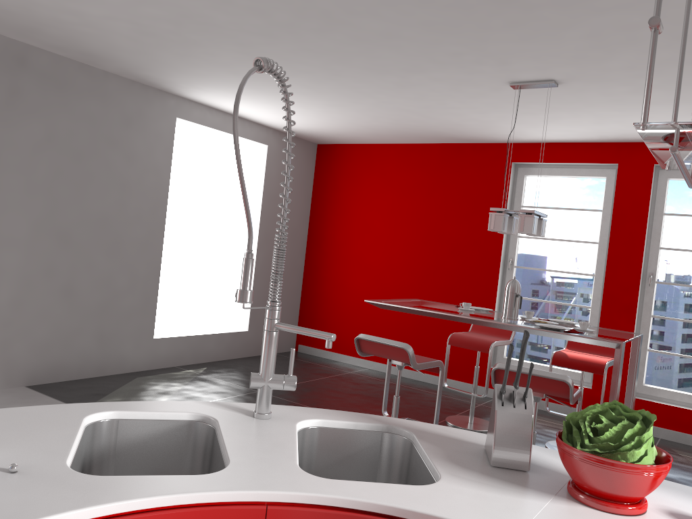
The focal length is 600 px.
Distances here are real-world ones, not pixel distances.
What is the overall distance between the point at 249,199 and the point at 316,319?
5.53 ft

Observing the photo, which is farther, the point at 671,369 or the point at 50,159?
the point at 671,369

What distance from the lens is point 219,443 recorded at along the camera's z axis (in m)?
1.42

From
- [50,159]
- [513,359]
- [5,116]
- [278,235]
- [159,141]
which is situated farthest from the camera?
[513,359]

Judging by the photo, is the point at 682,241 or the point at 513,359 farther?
the point at 513,359

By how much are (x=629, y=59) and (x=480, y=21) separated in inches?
38.3

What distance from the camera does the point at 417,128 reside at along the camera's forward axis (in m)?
5.88

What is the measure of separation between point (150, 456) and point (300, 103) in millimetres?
4308

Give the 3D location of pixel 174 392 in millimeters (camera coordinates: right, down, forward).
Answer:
(-1429, 1109, 4979)

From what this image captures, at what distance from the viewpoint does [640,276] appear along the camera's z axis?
539 centimetres

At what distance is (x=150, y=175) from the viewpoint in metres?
5.46

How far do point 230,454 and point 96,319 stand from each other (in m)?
4.30

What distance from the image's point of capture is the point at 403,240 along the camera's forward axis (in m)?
6.74

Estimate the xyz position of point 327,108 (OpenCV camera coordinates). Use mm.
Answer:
(-170, -1379, 5471)

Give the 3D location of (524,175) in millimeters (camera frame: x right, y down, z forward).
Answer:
(1819, -860, 6123)

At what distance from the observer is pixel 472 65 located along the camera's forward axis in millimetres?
3838

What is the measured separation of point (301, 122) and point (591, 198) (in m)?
2.99

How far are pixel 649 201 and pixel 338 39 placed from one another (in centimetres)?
337

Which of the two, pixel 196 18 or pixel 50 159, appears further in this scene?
pixel 50 159

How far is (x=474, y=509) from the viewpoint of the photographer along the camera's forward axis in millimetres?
1154

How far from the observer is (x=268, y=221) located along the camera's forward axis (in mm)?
6863

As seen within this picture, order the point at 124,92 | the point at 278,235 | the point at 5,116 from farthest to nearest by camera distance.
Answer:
the point at 124,92 → the point at 5,116 → the point at 278,235

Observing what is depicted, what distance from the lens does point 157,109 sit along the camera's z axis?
545cm
